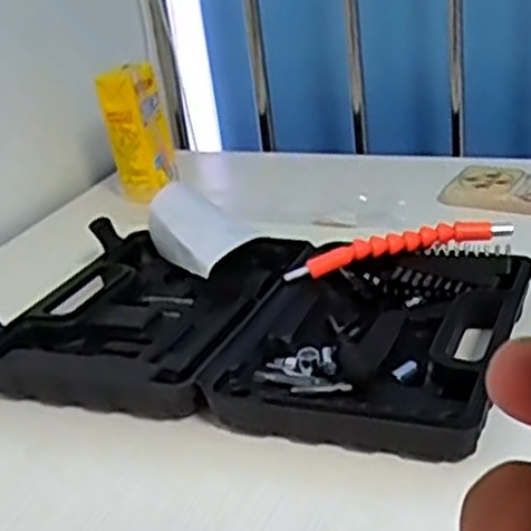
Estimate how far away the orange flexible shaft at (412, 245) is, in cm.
61.1
